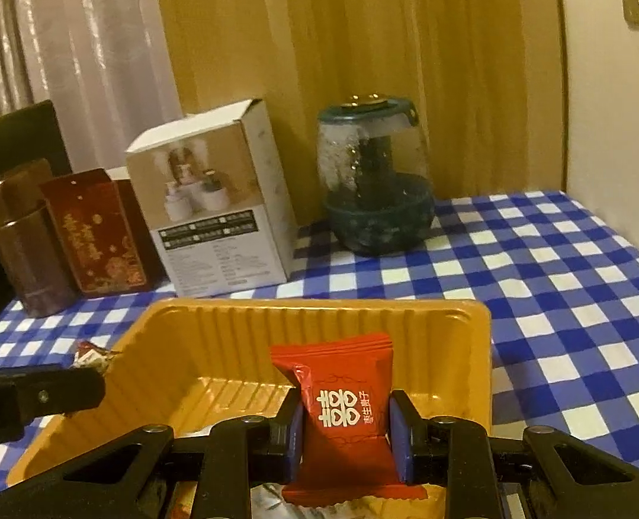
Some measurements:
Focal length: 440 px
distance from camera to the red candy packet located at (x=341, y=409):
0.13 m
camera distance difference the spot at pixel (x=113, y=2) vs the spot at pixel (x=34, y=154):
0.40 m
less depth (the spot at pixel (x=482, y=340) vs the spot at pixel (x=532, y=276)):
The spot at pixel (x=482, y=340)
